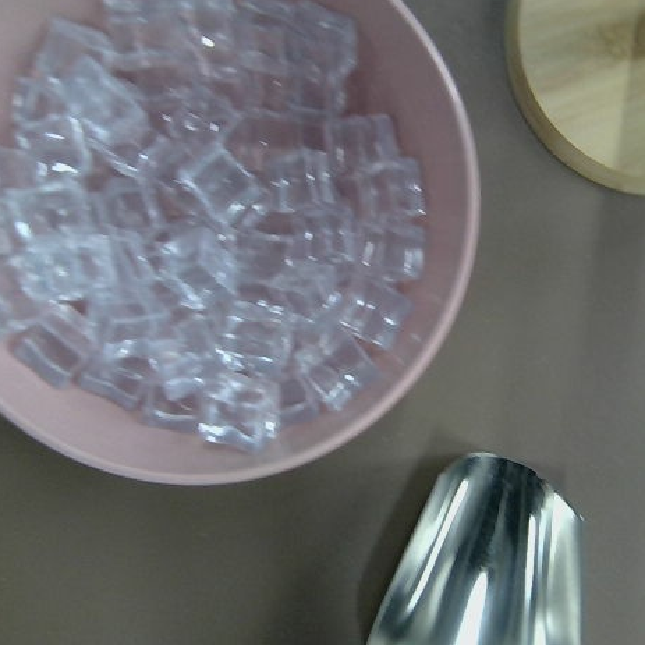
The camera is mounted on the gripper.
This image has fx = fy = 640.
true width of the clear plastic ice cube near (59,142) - 2.3 cm.
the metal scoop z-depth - 29.1 cm.
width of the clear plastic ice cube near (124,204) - 2.7 cm.
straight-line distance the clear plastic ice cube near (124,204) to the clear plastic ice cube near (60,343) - 6.7 cm.
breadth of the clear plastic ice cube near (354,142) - 3.1 cm.
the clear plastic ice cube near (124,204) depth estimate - 29.0 cm.
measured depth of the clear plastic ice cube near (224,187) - 29.4 cm.
